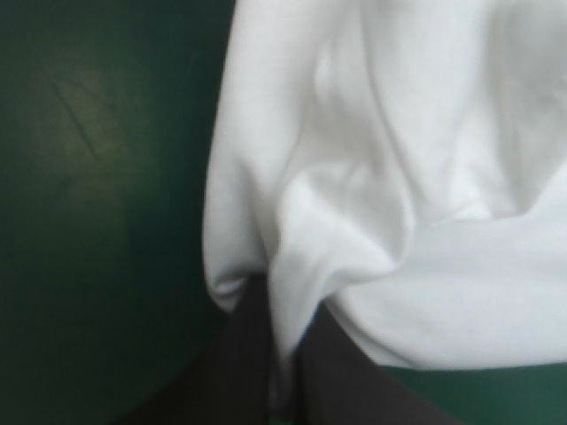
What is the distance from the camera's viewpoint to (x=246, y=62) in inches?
4.01

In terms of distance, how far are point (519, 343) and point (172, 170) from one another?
103mm

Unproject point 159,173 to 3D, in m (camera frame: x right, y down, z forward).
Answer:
(-0.029, -0.004, 0.105)

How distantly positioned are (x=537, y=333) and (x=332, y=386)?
0.08 meters

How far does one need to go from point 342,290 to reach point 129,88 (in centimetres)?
7.2

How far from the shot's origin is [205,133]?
10.4 centimetres

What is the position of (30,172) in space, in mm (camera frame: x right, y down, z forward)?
(-59, -4, 105)

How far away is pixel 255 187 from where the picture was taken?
11.0cm

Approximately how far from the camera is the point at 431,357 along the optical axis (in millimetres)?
120

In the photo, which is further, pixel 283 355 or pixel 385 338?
pixel 385 338

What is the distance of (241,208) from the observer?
0.361 ft

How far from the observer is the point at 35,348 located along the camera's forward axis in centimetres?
12.2

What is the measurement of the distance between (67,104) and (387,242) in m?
0.09

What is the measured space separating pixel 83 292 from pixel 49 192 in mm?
29

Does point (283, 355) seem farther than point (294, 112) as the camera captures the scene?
No

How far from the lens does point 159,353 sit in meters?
0.12

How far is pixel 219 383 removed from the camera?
69 mm

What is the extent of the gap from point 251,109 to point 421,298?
67mm

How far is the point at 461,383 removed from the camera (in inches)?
4.96

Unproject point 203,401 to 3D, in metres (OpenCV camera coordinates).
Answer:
(-0.011, 0.030, 0.064)
